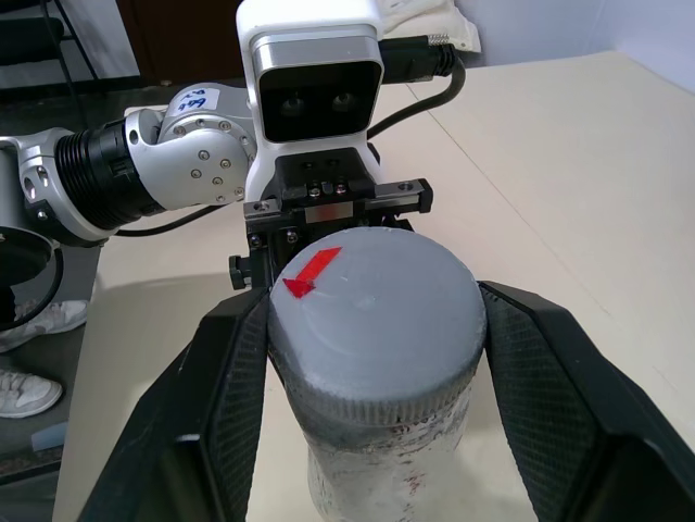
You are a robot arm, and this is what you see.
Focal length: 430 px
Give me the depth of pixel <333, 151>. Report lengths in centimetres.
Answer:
17.9 cm
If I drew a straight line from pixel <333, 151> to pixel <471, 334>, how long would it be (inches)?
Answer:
4.4 in
